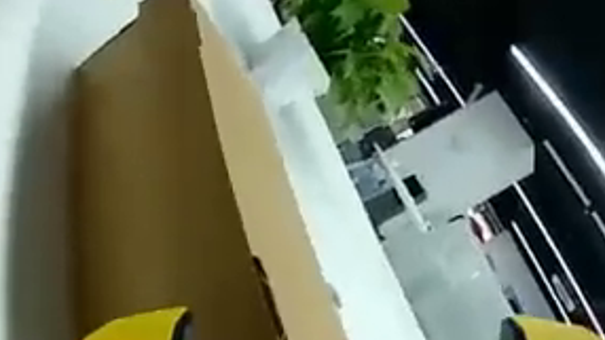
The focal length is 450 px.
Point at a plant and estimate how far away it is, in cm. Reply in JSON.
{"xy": [347, 17], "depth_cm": 78.8}
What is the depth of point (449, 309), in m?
1.14
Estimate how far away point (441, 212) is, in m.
5.60
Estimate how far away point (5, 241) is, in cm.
16.8
